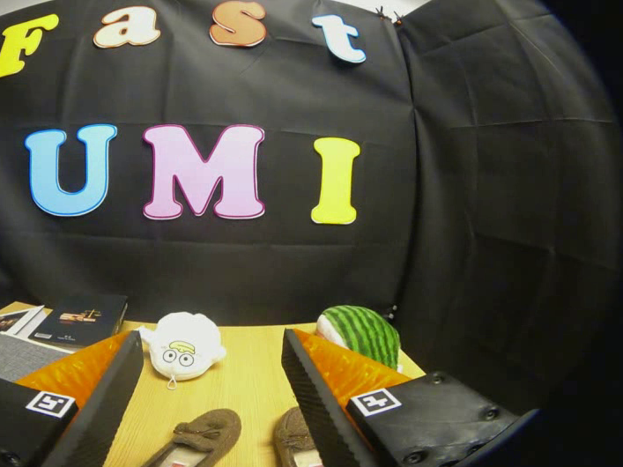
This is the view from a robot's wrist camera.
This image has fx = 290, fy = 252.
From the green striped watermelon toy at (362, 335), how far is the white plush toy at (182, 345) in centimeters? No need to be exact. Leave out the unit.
34
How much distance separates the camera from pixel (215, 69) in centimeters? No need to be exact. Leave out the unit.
69
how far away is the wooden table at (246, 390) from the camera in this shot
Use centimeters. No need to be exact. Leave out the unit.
48
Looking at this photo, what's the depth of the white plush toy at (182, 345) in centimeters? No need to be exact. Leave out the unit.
47
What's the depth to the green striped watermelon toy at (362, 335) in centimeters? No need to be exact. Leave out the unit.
52
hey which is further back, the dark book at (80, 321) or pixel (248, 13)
pixel (248, 13)
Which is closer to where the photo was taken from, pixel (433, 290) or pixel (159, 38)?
pixel (159, 38)
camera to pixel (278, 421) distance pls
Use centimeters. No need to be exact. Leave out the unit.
40
